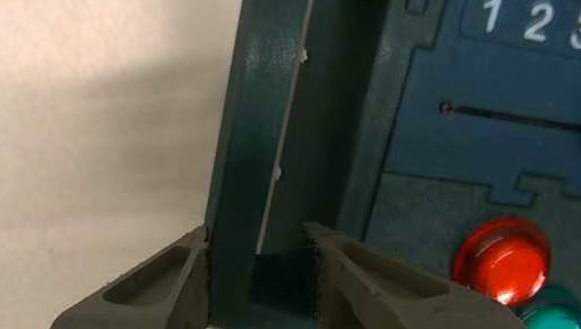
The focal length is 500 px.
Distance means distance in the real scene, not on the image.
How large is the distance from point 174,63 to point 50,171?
7.3 cm

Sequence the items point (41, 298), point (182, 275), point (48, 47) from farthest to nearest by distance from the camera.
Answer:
point (41, 298) → point (48, 47) → point (182, 275)

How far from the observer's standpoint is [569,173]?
170 mm

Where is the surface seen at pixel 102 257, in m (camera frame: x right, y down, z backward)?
(-0.089, 0.044, -0.225)

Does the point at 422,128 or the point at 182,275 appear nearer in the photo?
the point at 182,275

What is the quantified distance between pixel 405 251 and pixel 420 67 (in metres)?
0.06

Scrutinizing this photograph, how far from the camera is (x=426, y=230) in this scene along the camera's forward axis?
16.3 centimetres

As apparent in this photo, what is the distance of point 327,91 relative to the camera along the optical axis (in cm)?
16.2

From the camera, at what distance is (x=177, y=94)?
0.679 ft

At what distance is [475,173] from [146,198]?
0.447 feet

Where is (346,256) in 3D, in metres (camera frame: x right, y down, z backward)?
(0.012, 0.020, -0.111)

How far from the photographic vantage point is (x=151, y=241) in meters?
0.23

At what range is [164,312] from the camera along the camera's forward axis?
8.3cm

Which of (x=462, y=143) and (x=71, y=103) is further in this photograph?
(x=71, y=103)

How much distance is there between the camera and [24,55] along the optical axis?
7.34 inches

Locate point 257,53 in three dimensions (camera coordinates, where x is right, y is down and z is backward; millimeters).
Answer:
(-9, -30, -131)

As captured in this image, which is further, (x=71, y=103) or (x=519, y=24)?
(x=71, y=103)

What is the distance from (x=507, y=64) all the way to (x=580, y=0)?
27 millimetres

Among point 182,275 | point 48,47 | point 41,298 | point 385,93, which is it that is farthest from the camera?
point 41,298

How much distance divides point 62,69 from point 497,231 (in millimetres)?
171

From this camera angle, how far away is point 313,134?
0.549 ft

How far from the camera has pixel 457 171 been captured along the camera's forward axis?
0.16 meters

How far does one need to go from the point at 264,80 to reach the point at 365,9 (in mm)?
38
